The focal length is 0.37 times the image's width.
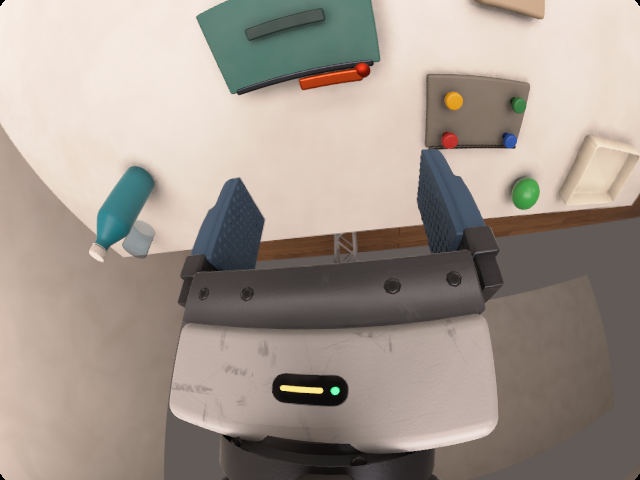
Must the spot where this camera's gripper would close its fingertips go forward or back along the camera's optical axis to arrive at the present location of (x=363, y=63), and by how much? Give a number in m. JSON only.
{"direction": "forward", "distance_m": 0.099}

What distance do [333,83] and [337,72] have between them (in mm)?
16

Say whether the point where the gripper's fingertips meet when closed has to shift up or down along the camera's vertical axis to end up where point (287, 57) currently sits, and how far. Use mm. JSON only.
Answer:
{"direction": "up", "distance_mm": 212}

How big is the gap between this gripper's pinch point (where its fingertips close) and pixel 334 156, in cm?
35.0

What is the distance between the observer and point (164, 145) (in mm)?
415

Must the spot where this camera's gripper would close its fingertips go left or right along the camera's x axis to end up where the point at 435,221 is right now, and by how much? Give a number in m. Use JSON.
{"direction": "right", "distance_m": 0.045}

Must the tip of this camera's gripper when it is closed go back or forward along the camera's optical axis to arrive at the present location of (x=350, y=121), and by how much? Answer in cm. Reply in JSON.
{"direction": "forward", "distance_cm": 25.7}

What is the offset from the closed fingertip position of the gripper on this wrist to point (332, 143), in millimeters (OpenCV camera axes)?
(17, -153, 297)

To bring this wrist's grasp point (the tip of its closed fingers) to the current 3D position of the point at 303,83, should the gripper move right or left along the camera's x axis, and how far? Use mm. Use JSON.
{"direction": "left", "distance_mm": 27}

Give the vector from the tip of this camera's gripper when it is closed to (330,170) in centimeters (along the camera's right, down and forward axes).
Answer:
(1.5, -11.5, 35.2)

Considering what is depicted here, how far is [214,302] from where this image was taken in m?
0.071

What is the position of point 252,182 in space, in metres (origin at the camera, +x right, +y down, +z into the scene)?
(-0.152, -0.129, 0.511)

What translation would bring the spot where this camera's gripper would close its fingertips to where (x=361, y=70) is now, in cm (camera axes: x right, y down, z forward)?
(4.3, -17.3, 10.4)

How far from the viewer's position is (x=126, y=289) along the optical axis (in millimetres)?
1364

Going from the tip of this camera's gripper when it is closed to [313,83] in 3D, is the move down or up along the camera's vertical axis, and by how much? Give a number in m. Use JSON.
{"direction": "up", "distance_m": 0.164}

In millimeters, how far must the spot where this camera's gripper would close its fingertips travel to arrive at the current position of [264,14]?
269

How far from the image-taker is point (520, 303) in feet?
10.113

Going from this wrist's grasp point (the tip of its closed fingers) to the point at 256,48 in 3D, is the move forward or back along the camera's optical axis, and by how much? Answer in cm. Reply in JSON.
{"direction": "forward", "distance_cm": 10.8}

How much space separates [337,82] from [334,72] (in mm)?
14

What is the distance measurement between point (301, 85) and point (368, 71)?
84 millimetres
